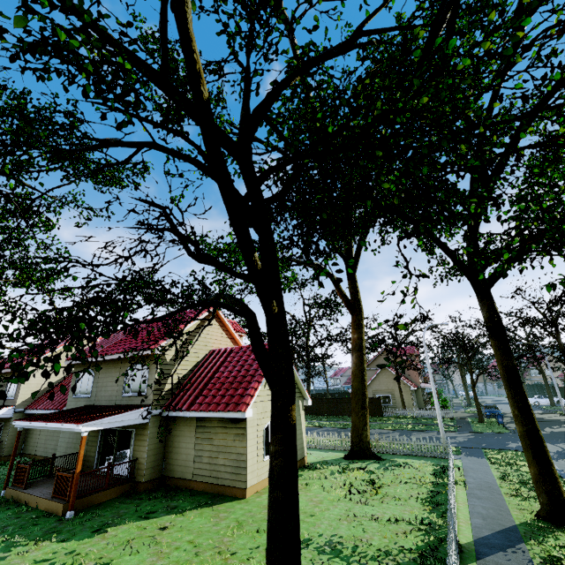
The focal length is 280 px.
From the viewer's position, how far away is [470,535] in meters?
8.47

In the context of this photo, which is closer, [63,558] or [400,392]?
[63,558]

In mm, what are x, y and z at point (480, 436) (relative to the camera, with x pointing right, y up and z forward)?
(16213, -12602, 23109)

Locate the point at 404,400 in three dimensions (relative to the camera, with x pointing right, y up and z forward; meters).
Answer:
(16.76, -16.15, 38.72)

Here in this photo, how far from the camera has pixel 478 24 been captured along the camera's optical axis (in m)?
2.91

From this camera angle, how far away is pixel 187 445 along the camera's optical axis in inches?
539

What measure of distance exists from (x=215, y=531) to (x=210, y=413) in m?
4.50

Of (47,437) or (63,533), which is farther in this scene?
(47,437)

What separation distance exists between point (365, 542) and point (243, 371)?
849 centimetres

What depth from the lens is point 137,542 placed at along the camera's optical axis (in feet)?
28.2

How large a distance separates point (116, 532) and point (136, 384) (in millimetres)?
6914

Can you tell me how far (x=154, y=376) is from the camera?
14.6 metres

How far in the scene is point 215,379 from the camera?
15.1m

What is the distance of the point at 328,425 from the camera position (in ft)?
103

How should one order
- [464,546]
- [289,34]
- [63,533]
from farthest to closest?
[289,34]
[63,533]
[464,546]

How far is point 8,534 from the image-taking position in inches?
370

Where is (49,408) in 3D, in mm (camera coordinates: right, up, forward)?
(-16018, -8663, 19453)

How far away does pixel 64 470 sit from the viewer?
48.7ft

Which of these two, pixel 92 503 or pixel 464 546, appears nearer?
pixel 464 546

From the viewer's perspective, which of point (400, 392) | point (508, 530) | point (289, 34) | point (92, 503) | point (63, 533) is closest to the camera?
point (508, 530)

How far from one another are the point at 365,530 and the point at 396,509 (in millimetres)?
2040

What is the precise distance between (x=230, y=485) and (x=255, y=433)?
7.24 feet

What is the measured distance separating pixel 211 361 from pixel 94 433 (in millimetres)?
7174
